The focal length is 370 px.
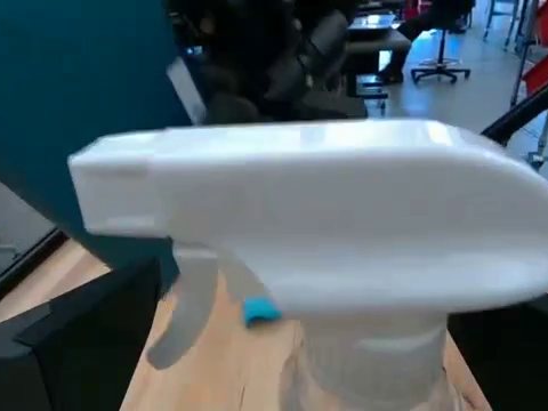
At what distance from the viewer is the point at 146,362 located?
350 millimetres

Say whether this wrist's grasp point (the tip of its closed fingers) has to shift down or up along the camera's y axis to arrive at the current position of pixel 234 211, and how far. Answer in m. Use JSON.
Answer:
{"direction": "up", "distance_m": 0.019}

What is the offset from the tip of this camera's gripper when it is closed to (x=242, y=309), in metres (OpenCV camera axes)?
(-0.043, 0.094, 0.294)

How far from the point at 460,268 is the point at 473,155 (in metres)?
0.02

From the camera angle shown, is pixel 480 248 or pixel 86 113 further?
pixel 86 113

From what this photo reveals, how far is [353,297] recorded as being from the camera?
6.5 cm

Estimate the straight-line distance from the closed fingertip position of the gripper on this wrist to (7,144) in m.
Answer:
0.12

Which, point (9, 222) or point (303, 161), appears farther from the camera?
point (9, 222)

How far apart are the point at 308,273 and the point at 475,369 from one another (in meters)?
0.06

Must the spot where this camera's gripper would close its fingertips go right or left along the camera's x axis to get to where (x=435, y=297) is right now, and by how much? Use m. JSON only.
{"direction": "right", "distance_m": 0.020}

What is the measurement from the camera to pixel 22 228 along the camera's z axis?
2084 millimetres

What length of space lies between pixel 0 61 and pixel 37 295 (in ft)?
1.36

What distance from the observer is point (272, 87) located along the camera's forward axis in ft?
0.71

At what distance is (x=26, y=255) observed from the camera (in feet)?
1.65

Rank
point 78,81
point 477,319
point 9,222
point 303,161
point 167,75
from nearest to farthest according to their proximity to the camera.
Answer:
point 303,161, point 477,319, point 78,81, point 167,75, point 9,222

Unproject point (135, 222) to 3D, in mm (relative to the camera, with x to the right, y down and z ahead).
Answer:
(-26, 3, 69)

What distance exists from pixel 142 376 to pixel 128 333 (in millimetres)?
296

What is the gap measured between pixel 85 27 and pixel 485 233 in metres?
0.16

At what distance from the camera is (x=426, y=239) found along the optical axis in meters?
0.06

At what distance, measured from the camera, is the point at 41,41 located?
0.14m

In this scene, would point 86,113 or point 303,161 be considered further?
point 86,113

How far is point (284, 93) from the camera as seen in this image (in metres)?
0.21

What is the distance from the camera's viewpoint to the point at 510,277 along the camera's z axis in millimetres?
62

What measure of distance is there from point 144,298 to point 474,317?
3.23 inches

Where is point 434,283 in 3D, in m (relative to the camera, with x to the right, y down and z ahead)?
(0.027, 0.013, 0.063)

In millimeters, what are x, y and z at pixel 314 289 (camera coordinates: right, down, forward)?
(7, 15, 65)

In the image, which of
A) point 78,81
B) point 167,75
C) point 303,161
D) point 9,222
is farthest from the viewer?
point 9,222
